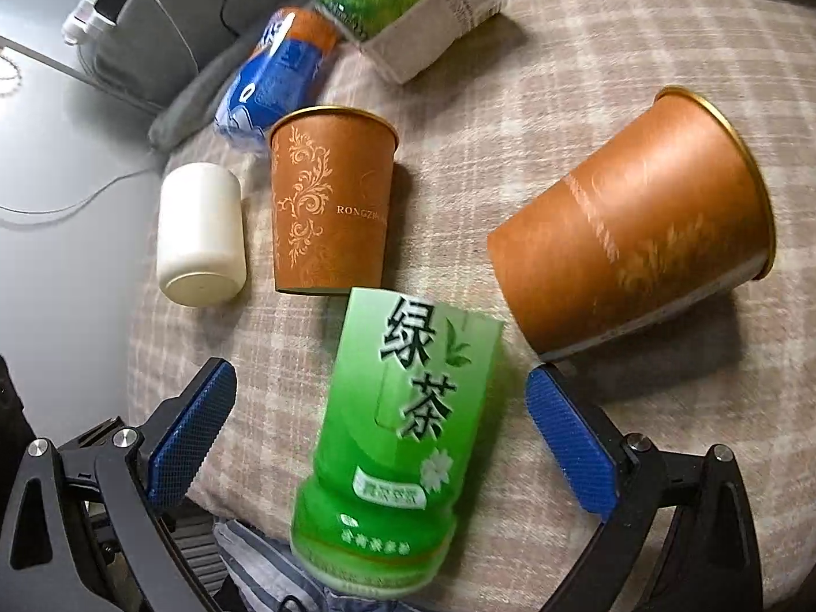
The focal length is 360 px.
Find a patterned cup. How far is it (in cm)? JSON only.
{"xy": [331, 202], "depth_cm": 15.2}
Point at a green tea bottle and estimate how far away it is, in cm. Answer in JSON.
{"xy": [404, 436], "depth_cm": 10.0}
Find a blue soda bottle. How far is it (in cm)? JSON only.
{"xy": [276, 71], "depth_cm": 23.2}
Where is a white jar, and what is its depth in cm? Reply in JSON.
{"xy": [199, 234], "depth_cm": 22.2}
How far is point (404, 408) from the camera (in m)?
0.101
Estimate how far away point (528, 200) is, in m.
0.152
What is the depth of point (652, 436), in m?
0.093
